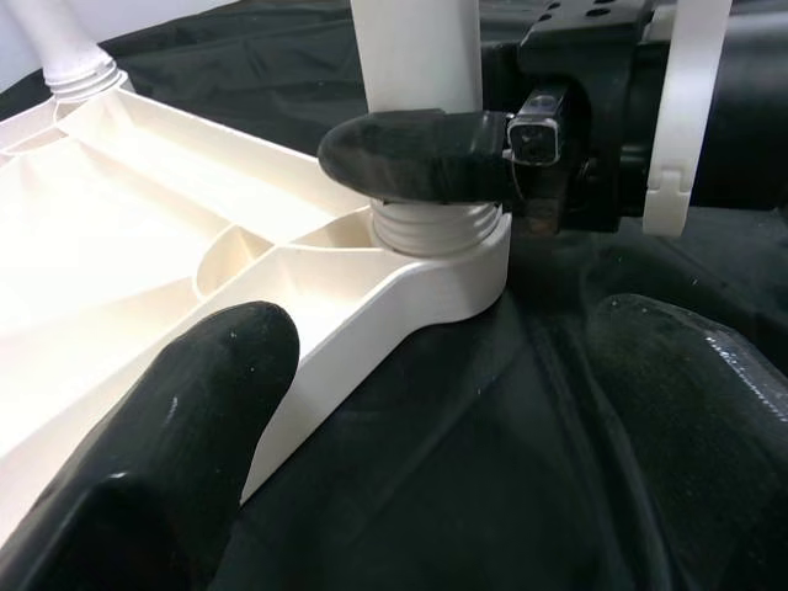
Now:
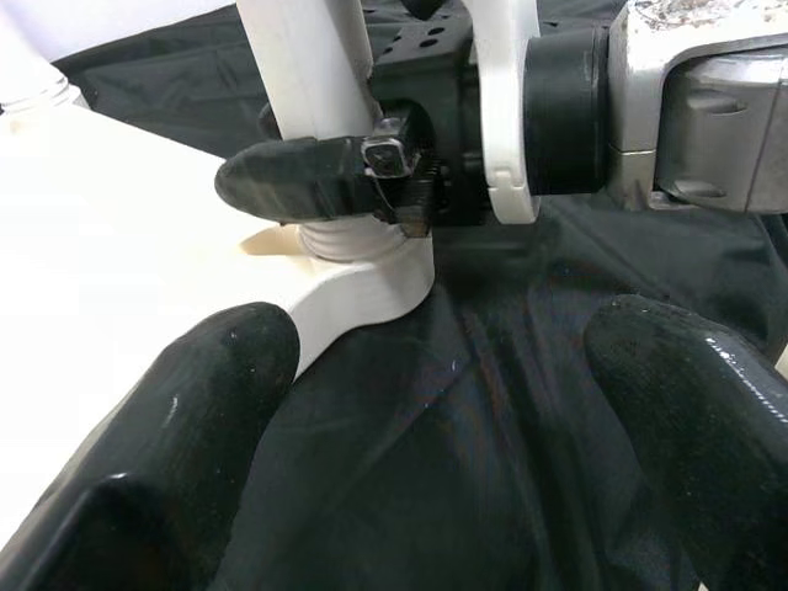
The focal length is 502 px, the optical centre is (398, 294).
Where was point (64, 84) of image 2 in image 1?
[112, 67]
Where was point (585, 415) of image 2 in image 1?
hidden
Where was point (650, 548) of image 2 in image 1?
hidden
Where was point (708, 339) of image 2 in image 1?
on the gripper
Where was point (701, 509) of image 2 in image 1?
on the gripper
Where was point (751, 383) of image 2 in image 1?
on the gripper
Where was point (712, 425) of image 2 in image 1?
on the gripper
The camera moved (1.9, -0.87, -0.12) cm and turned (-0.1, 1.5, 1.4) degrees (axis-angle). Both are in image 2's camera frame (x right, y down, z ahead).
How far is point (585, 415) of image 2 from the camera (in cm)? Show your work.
Same point in image 1: hidden, so can't triangulate
Depth by eye ≈ 16.4 cm
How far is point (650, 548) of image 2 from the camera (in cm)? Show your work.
Same point in image 1: hidden, so can't triangulate
Depth by eye ≈ 14.3 cm
